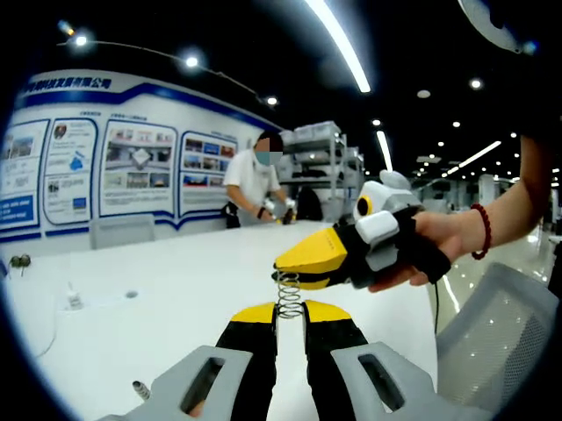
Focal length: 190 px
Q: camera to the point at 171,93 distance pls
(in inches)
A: 65.7 in
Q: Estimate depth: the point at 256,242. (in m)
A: 0.938 m
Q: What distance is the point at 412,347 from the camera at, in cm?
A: 18.7 cm
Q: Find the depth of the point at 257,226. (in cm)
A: 147.3 cm
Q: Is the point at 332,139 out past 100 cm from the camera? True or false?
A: True
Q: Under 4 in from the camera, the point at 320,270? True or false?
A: False
